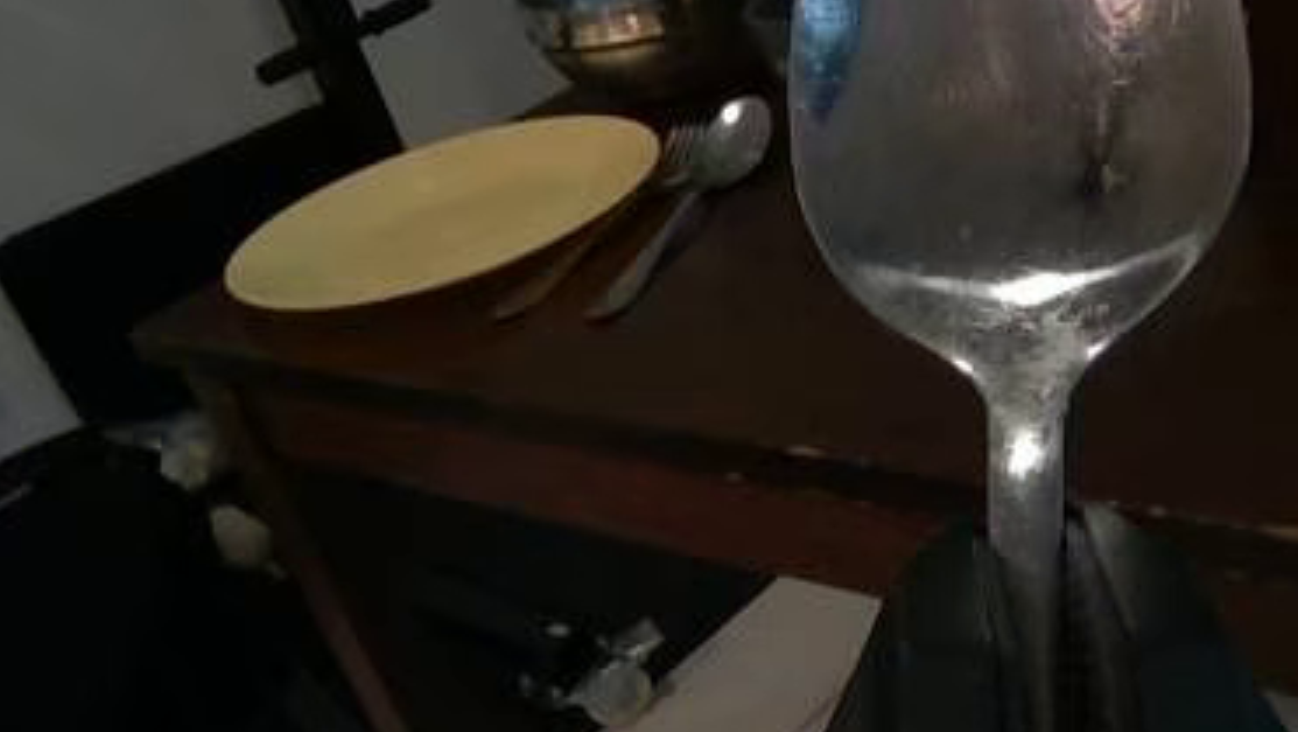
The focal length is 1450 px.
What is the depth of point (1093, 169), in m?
0.125
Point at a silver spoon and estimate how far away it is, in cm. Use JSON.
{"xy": [1019, 57], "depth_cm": 12.5}
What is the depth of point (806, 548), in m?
0.467
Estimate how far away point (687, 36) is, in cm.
79.0
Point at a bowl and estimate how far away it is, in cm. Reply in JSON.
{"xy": [638, 22], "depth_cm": 79.1}
